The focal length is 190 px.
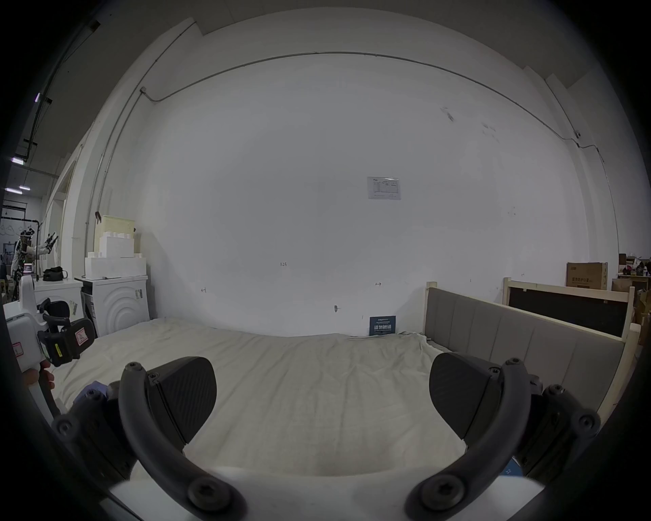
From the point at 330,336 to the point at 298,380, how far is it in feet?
1.671

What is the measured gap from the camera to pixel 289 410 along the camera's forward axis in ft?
1.572

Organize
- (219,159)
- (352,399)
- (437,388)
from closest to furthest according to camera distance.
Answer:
1. (437,388)
2. (352,399)
3. (219,159)

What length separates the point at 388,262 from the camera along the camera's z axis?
119.6cm

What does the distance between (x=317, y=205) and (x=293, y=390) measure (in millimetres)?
1036

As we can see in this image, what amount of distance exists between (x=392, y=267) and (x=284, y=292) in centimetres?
71.9

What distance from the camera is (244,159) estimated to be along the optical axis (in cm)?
123.3

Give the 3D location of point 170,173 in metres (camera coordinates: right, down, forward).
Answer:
(-1.414, -0.797, 1.264)

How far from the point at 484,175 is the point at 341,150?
48.60 inches

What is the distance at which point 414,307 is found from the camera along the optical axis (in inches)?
46.62

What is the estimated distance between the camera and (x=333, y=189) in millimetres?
1211

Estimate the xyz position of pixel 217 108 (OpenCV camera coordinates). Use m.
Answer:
(-1.026, -1.445, 1.249)

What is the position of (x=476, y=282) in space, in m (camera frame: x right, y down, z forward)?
(1.142, 0.158, 1.164)

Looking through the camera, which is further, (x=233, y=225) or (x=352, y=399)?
(x=233, y=225)

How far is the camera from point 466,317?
65.6 centimetres

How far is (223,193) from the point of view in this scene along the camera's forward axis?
1238 millimetres

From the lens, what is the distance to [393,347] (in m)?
0.920

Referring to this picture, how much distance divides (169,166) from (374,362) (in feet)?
7.254

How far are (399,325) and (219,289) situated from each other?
1270 millimetres

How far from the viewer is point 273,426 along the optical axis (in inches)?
15.90

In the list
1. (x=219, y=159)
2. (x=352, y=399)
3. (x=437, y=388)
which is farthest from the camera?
(x=219, y=159)

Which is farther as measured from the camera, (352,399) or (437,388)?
(352,399)

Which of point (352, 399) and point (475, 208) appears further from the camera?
point (475, 208)
